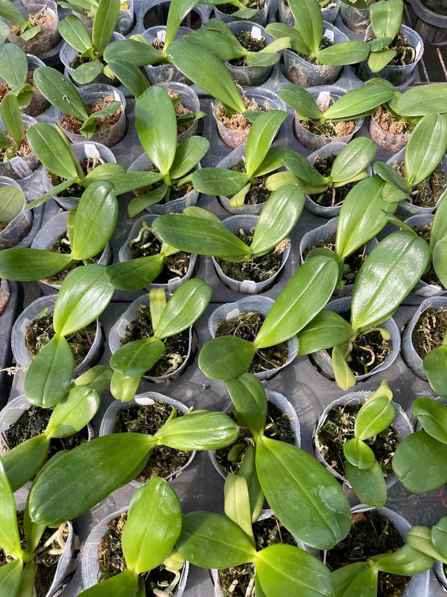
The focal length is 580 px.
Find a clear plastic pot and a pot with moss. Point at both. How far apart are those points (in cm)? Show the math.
Clear plastic pot: pixel (361, 399), depth ~ 55.6 cm
Pot with moss: pixel (344, 431), depth ~ 54.1 cm
Difference in the image plane ~ 3.4 cm
Depth difference = 55.6 - 54.1 = 1.5 cm
Straight-line distance = sqrt(difference in the image plane**2 + depth difference**2) = sqrt(3.4**2 + 1.5**2) = 3.7 cm
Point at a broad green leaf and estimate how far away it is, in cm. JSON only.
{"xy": [87, 476], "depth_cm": 44.7}
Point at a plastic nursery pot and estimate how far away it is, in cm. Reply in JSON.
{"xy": [142, 401], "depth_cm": 54.4}
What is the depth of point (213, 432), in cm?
45.1
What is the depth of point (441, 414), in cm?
49.6
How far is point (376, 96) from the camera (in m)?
0.630
